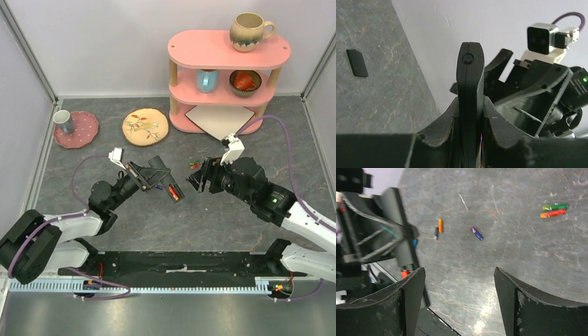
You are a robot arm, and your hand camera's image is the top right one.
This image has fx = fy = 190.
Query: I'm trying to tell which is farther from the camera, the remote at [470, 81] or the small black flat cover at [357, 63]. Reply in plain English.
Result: The small black flat cover is farther.
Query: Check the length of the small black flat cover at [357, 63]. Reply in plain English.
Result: Best guess, 60 millimetres.
